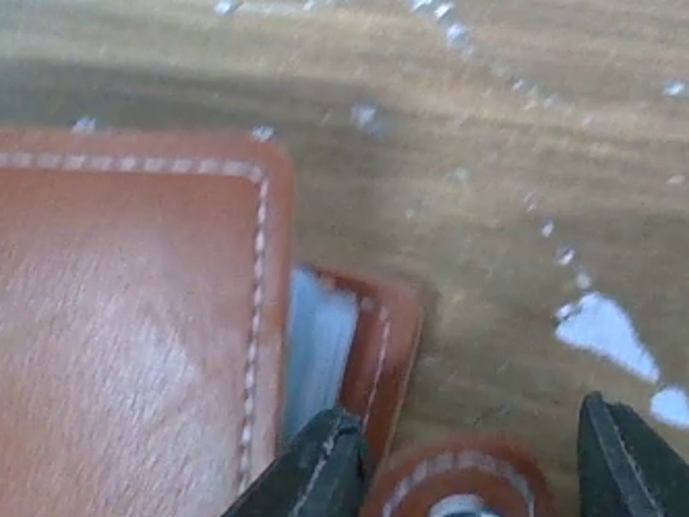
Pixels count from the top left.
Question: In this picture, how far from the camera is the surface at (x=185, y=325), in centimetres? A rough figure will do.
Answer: 10 centimetres

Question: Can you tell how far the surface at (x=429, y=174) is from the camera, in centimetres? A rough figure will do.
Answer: 11 centimetres

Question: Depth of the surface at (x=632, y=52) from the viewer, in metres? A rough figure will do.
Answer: 0.10 metres

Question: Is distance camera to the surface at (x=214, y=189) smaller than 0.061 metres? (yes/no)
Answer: no

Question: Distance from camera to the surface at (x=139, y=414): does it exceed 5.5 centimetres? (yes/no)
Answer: yes

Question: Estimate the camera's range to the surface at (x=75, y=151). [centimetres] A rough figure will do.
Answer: 10 centimetres

